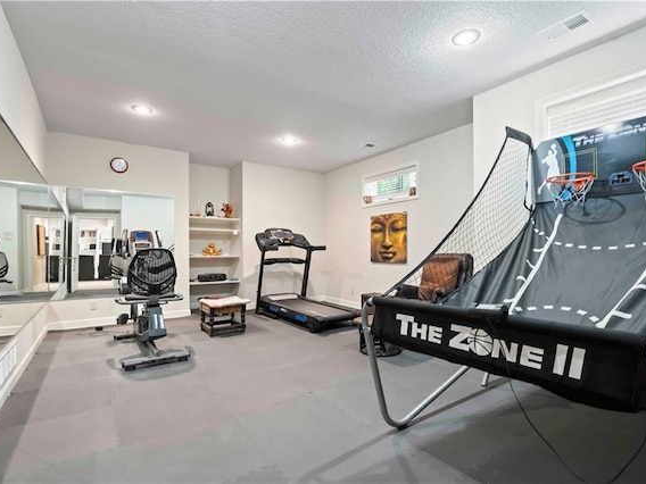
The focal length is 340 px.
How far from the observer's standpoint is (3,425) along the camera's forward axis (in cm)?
237

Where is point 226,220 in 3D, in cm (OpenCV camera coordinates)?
(-196, -43, 698)

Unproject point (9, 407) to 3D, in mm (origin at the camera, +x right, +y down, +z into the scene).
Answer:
(-2383, 1260, 2629)

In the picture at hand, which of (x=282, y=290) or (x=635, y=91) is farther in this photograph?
(x=282, y=290)

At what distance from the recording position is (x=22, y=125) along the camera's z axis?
3393 mm

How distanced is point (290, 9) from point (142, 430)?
3192 millimetres

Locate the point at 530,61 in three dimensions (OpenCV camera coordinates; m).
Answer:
(1.99, -1.73, 3.20)

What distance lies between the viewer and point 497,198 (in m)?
3.50

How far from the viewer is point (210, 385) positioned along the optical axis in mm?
3051

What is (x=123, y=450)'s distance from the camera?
2101mm

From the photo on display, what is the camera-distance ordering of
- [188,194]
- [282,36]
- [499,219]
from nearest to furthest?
[282,36] → [499,219] → [188,194]

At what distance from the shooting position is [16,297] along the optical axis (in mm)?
2931

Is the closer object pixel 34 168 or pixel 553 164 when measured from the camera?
pixel 553 164

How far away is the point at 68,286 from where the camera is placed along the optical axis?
5.32m

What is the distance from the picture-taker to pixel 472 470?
1868 mm

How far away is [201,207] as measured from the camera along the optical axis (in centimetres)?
707

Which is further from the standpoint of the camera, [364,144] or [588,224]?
[364,144]

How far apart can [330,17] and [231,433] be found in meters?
3.11

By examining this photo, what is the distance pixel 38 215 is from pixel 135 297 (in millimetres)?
1317

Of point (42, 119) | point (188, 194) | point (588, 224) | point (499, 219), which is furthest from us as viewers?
point (188, 194)

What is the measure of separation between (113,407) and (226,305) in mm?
2176

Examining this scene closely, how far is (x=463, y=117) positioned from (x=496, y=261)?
2908 mm

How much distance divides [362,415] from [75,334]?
14.8 ft
